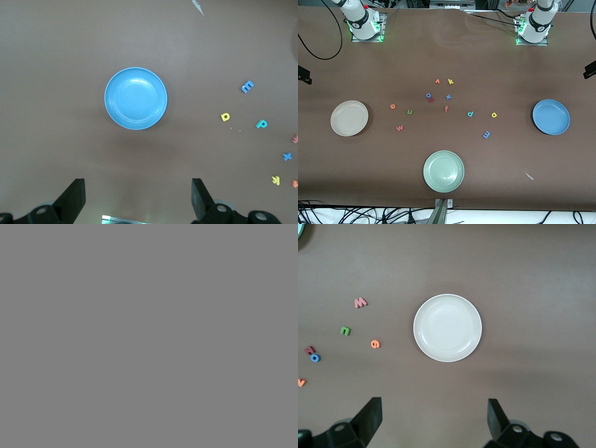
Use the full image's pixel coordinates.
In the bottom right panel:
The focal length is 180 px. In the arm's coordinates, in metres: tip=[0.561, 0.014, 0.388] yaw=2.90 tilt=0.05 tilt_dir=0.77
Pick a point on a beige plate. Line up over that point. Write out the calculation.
Beige plate: pixel (447, 328)
Going straight down, the gripper lands at: (446, 336)
Error right in the picture ≈ 0.002 m
Error up in the picture ≈ 0.024 m
Picture right, in the arm's axes = (cos(yaw), sin(yaw)) = (cos(2.90), sin(2.90)) = (-0.971, 0.239)
Picture up, in the arm's axes = (-sin(yaw), cos(yaw)) = (-0.239, -0.971)
Move = error right × picture right + error up × picture up = 0.002 × (-0.971, 0.239) + 0.024 × (-0.239, -0.971) = (-0.008, -0.023) m
Goal = tip + move = (0.561, 0.014) + (-0.008, -0.023) = (0.553, -0.009) m
Length of the move = √((-0.008)² + (-0.023)²) = 0.024 m
Already lined up (within 0.02 m)? 0.024 ≥ 0.02, so no
